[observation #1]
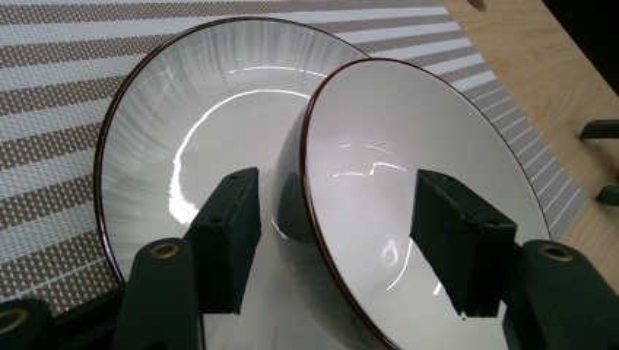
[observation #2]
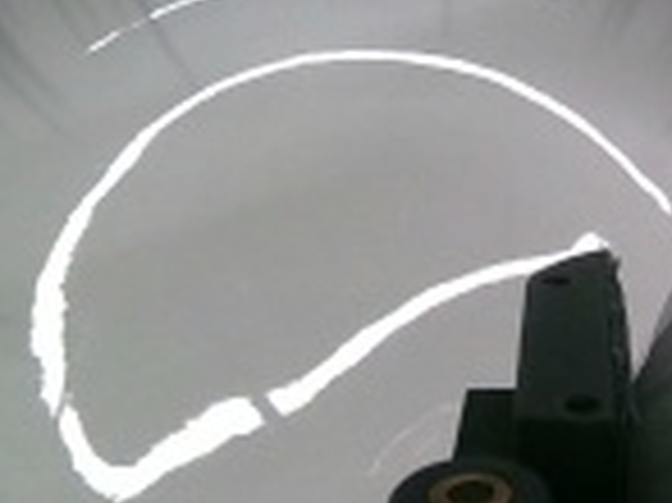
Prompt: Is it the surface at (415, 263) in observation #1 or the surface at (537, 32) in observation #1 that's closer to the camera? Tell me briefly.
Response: The surface at (415, 263) in observation #1 is closer to the camera.

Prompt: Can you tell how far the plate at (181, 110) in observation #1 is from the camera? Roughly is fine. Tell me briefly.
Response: About 15 cm.

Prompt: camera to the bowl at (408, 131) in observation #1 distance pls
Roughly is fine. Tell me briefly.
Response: 16 cm or so.

